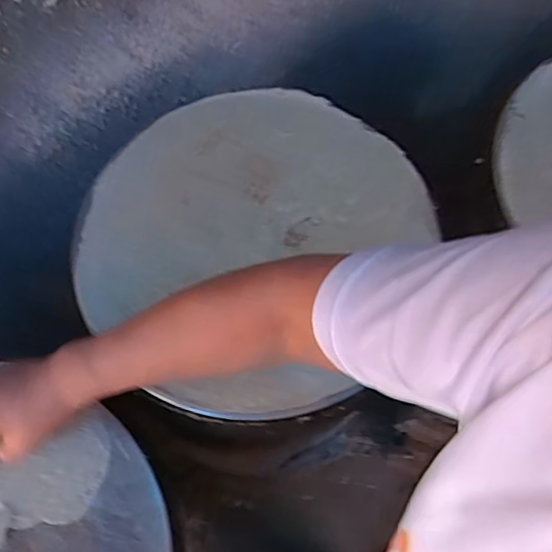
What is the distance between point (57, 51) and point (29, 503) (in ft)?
1.560

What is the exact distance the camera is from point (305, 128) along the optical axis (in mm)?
662

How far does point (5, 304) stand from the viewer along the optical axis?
2.504 feet

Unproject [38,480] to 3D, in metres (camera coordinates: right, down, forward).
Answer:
(-0.212, 0.181, 0.451)

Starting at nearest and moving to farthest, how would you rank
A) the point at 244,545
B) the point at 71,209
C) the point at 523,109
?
the point at 523,109
the point at 71,209
the point at 244,545

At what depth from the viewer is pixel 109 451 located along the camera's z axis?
47.4 centimetres

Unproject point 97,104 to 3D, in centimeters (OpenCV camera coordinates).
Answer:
(-22.6, -20.9, 70.9)

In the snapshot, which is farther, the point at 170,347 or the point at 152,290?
the point at 152,290

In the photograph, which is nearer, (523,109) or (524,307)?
(524,307)

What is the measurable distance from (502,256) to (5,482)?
0.421 m

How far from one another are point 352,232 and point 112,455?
327 millimetres

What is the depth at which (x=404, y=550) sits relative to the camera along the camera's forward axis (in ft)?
0.985

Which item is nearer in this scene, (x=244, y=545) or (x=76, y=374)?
(x=76, y=374)

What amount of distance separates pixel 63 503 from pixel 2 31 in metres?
0.458

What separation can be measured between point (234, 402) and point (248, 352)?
0.128 meters

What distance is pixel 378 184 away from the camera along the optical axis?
62.3cm

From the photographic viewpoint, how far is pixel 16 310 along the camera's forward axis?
0.785 m

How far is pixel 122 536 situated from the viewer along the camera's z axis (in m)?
0.445

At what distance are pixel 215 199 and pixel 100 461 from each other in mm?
298

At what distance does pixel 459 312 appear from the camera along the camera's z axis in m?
0.272

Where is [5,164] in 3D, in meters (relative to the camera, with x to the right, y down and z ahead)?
(-0.325, -0.132, 0.656)

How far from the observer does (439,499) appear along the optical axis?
11.05 inches

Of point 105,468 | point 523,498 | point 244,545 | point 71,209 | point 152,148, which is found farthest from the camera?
point 244,545
